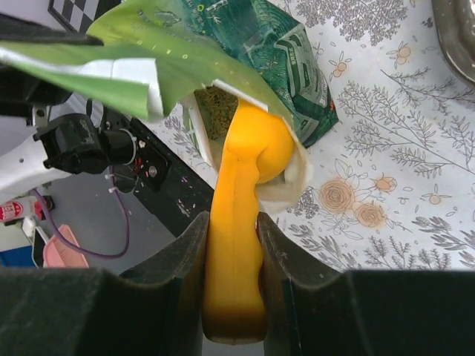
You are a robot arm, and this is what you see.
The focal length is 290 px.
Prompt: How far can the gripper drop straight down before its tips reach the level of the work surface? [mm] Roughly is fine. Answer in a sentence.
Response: I'd estimate 224 mm.

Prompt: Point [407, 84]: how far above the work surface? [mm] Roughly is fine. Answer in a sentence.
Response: Its height is 0 mm.

